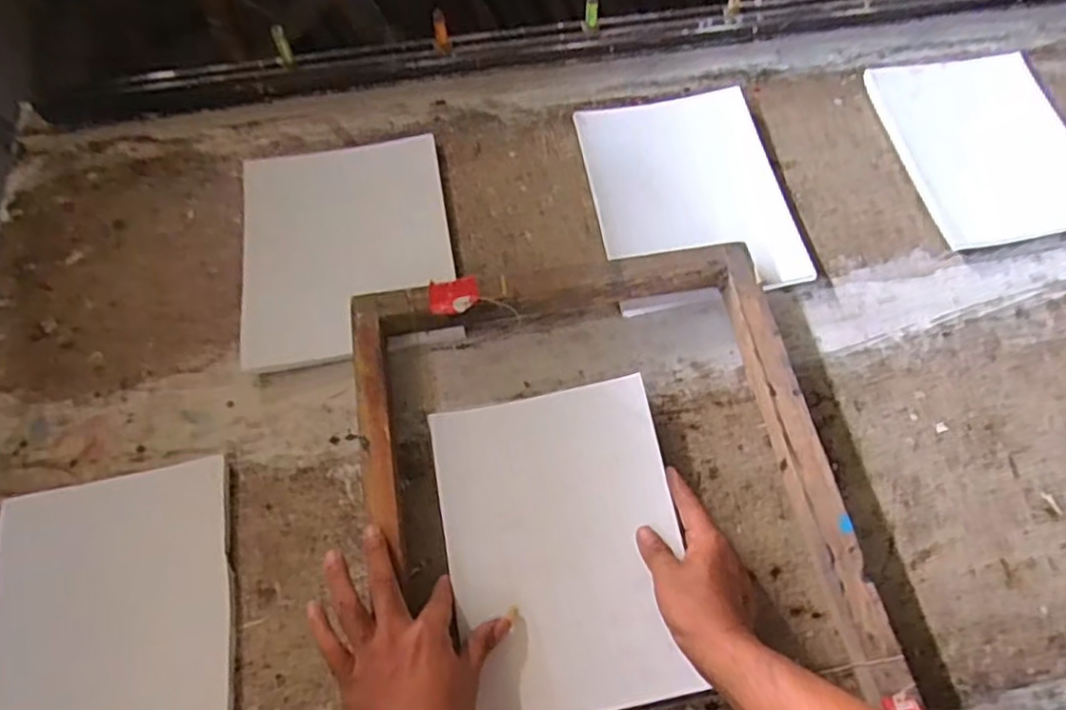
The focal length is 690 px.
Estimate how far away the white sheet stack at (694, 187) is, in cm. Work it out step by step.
Edges: (719, 89), (767, 289)
Real span ≈ 23.4 cm
Span in pixels = √((767 - 719)² + (289 - 89)²) = 206 px
Distance from the camera = focal length · real span / span in pixels = 690 · 23.4 / 206 = 78.4 cm
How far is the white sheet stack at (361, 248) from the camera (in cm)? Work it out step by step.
Edges: (344, 148), (344, 359)
Real span ≈ 22.2 cm
Span in pixels = 359 - 148 = 211 px
Distance from the camera = focal length · real span / span in pixels = 690 · 22.2 / 211 = 72.6 cm
